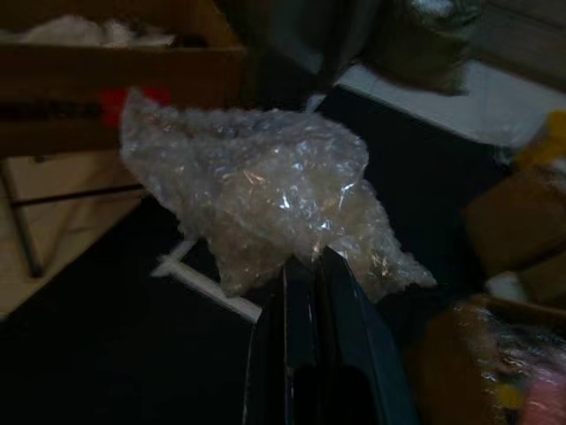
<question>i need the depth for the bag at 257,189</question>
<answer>11.9 centimeters</answer>
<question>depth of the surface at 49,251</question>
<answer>89.5 centimeters</answer>
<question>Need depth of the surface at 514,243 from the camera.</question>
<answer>93.6 centimeters</answer>
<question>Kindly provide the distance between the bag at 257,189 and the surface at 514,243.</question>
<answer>102.1 centimeters</answer>
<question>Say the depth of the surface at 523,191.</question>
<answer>97.7 centimeters</answer>
